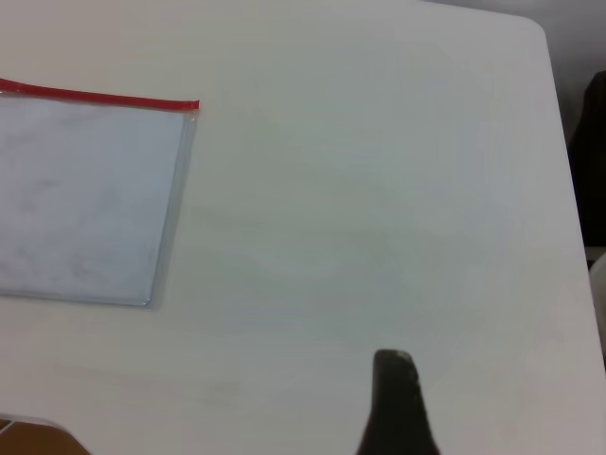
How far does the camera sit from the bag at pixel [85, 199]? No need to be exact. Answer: 54 centimeters
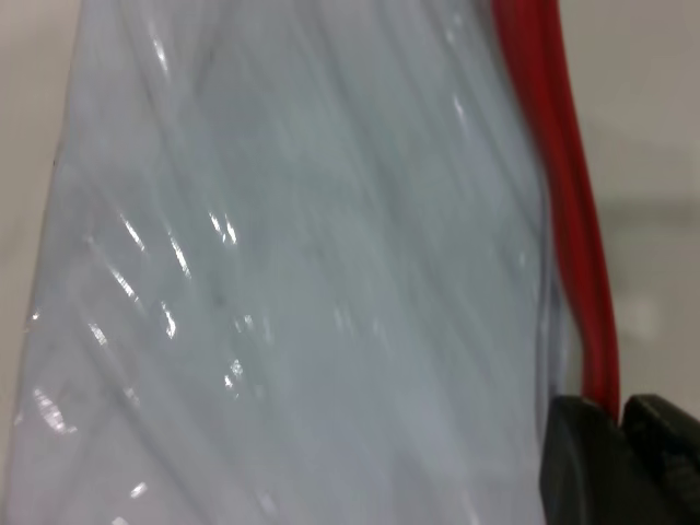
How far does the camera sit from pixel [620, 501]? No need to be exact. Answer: 9 centimeters
